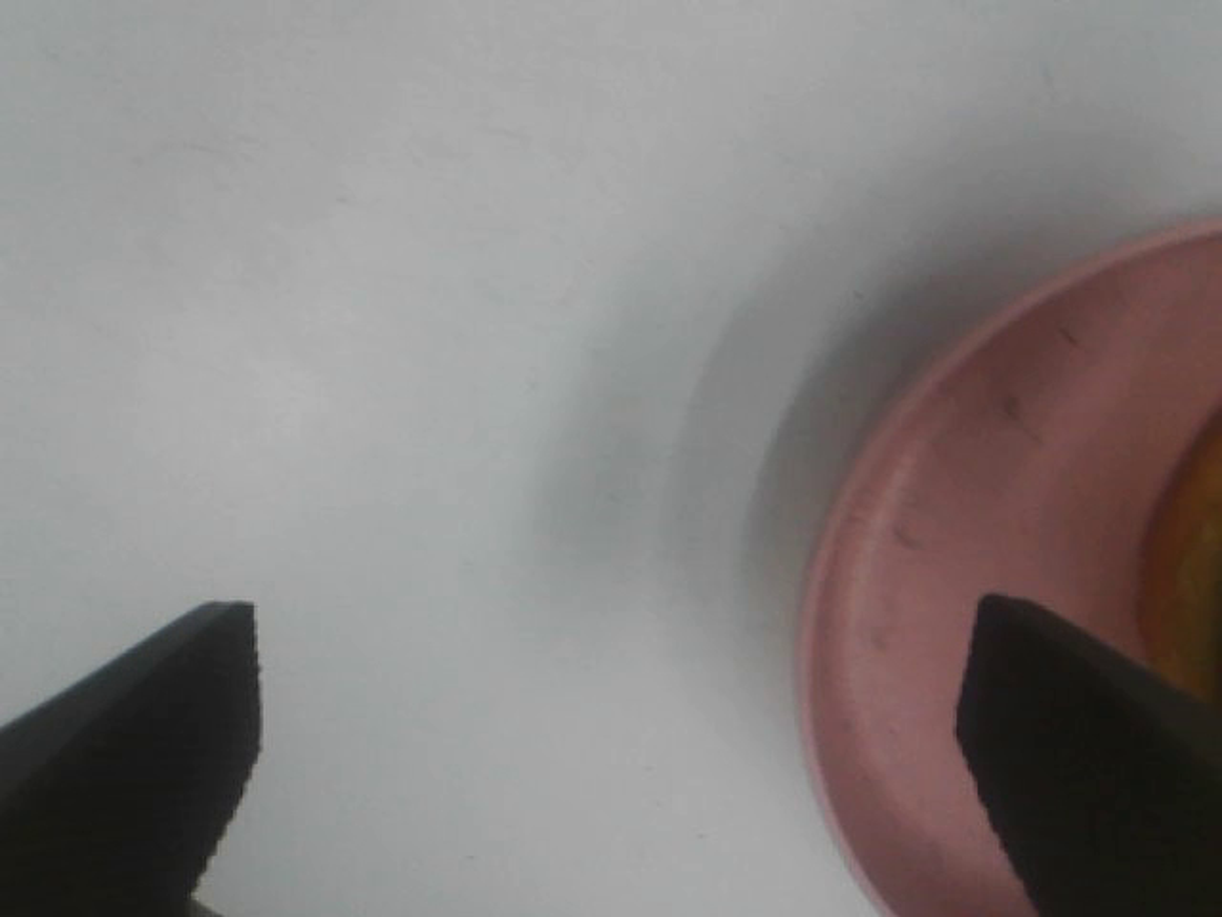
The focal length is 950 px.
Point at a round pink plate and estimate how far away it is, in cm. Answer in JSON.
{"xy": [955, 575], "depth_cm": 22.7}
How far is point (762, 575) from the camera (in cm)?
22.4
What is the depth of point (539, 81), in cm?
21.1
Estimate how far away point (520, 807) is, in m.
0.23
